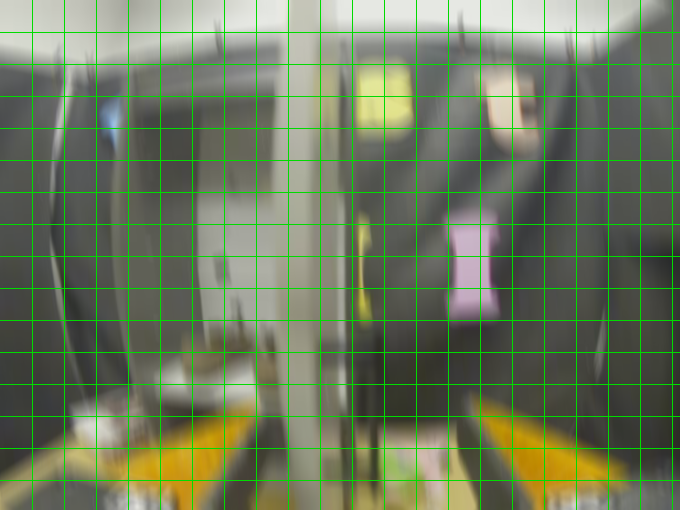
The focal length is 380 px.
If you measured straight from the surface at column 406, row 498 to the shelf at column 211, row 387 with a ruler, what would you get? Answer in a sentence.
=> Between the surface at column 406, row 498 and the shelf at column 211, row 387, the distance is 47.3 centimeters.
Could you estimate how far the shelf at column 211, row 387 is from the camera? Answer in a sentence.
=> From the viewpoint of this photo, the shelf at column 211, row 387 is 60.1 centimeters away.
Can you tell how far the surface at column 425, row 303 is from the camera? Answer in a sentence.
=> The picture puts the surface at column 425, row 303 at a depth of 104.6 centimeters.
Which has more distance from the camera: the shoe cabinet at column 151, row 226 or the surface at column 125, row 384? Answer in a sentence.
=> Comparing the surface at column 125, row 384 with the shoe cabinet at column 151, row 226, the object at greater depth is the surface at column 125, row 384.
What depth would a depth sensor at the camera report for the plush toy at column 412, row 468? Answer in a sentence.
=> The camera's distance to the plush toy at column 412, row 468 comes out to 65.7 centimeters.
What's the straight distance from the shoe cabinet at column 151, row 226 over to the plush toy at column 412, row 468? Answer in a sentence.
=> The real-world distance between the shoe cabinet at column 151, row 226 and the plush toy at column 412, row 468 is approximately 74.1 centimeters.
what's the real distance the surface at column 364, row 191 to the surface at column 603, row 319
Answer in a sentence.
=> The distance from the surface at column 364, row 191 to the surface at column 603, row 319 is 86.3 centimeters.
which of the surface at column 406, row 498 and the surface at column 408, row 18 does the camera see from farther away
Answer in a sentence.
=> In this photo, of the surface at column 406, row 498 and the surface at column 408, row 18, the more distant one is the surface at column 408, row 18.
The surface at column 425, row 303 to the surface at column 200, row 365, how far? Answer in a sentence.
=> Taking depth into account, the surface at column 425, row 303 and the surface at column 200, row 365 are 65.0 centimeters apart.
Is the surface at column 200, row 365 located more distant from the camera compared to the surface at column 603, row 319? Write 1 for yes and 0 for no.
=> 0
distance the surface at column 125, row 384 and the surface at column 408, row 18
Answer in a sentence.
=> The real-world distance between the surface at column 125, row 384 and the surface at column 408, row 18 is approximately 173.1 centimeters.
